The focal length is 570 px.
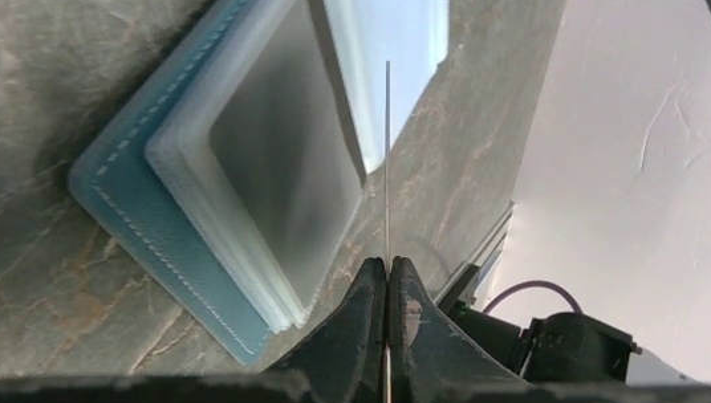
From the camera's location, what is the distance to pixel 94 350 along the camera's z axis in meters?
0.126

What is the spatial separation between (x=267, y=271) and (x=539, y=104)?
618mm

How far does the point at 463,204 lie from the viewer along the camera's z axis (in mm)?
446

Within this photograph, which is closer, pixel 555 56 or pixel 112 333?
pixel 112 333

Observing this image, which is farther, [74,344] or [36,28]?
[74,344]

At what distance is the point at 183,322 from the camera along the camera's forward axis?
0.152 metres

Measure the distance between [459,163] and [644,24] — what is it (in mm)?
393

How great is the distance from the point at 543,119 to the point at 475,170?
1.006 feet

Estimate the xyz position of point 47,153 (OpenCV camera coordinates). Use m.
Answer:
(-0.052, -0.008, 0.100)

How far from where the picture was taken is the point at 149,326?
0.140m

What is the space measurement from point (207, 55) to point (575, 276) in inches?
27.88

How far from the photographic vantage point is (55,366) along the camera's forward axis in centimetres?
11.7

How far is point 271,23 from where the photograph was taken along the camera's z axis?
0.125m

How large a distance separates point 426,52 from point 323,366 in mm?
163

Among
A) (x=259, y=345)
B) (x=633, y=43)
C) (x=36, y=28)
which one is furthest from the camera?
(x=633, y=43)

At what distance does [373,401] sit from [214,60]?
0.078 meters

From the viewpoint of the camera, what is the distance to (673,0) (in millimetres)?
609

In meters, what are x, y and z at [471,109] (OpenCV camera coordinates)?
(0.076, -0.060, 0.371)

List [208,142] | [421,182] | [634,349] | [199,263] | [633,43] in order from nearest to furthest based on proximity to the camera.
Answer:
[208,142] → [199,263] → [421,182] → [634,349] → [633,43]

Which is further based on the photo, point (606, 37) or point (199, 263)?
point (606, 37)

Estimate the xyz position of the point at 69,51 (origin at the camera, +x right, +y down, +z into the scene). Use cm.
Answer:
(-4.7, -2.5, 9.8)

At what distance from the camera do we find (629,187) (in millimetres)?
678

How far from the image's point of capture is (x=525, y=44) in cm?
47.4
